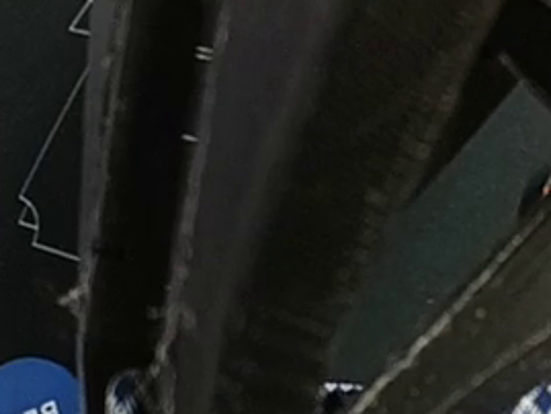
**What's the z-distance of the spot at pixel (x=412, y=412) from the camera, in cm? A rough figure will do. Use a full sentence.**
The z-distance from the camera to the spot at pixel (x=412, y=412) is 6 centimetres.

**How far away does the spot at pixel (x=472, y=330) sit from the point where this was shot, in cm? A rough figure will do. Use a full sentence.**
The distance from the camera to the spot at pixel (x=472, y=330) is 6 centimetres.

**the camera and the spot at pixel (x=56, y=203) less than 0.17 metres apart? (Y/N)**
N

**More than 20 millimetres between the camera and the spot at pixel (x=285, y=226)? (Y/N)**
Y

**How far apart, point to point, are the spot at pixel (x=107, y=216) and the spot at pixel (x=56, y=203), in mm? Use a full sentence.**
The straight-line distance between the spot at pixel (x=107, y=216) and the spot at pixel (x=56, y=203) is 159 millimetres.

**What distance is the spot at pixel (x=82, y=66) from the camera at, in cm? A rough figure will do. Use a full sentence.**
Looking through the camera, the spot at pixel (x=82, y=66) is about 25 centimetres away.

